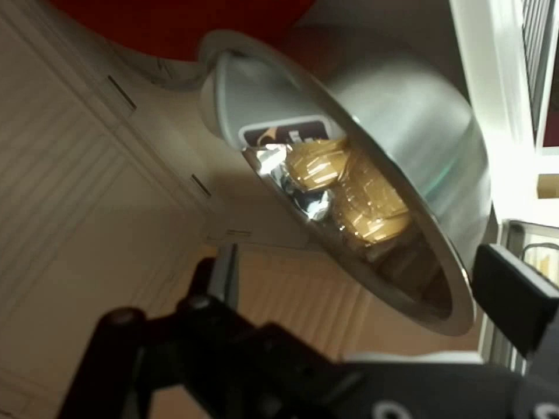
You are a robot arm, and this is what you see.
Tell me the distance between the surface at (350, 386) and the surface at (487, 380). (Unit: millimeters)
34 millimeters
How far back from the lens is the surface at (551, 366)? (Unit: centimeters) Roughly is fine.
9 centimeters
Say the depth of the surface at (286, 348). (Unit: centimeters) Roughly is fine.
9 centimeters
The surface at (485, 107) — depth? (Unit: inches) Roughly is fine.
9 inches
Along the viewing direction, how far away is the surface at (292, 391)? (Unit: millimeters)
80 millimeters
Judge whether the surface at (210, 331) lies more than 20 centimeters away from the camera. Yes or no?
No
